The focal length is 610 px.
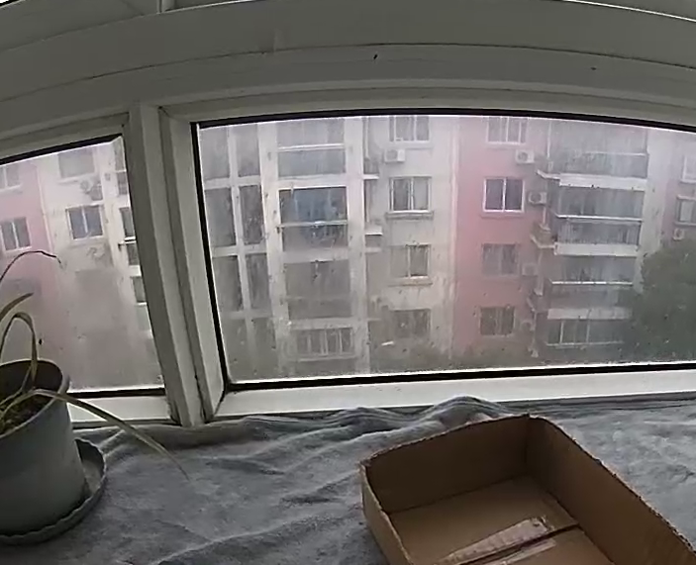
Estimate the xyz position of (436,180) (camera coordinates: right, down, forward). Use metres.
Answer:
(0.080, -0.096, 0.565)

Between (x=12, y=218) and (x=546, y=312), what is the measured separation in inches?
22.49

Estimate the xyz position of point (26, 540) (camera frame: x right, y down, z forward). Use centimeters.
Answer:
(-29.0, 20.4, 44.5)

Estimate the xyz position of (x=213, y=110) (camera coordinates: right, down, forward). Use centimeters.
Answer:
(-11.9, -15.1, 51.0)

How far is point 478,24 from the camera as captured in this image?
0.447m

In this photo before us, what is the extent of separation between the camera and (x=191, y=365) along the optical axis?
0.582 metres

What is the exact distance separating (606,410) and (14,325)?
0.654 m

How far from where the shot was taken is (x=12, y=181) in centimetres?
56.3

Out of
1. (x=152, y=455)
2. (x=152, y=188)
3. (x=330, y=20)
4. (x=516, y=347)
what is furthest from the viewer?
(x=516, y=347)

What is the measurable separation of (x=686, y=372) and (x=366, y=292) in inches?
14.68

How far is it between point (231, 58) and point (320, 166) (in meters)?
0.141

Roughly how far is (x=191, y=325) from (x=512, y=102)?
0.355 meters

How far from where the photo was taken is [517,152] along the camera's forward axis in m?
0.551

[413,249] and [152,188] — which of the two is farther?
[413,249]

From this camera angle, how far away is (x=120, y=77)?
0.469 meters

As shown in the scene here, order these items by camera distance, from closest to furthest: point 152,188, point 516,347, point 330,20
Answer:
point 330,20 < point 152,188 < point 516,347

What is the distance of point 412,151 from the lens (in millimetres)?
555

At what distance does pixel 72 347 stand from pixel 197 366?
0.164 m

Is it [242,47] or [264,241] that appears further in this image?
[264,241]

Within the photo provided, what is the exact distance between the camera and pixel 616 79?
0.458 m

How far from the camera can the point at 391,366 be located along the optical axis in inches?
24.87

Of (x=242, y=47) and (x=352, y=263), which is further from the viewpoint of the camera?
(x=352, y=263)

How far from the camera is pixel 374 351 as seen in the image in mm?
627
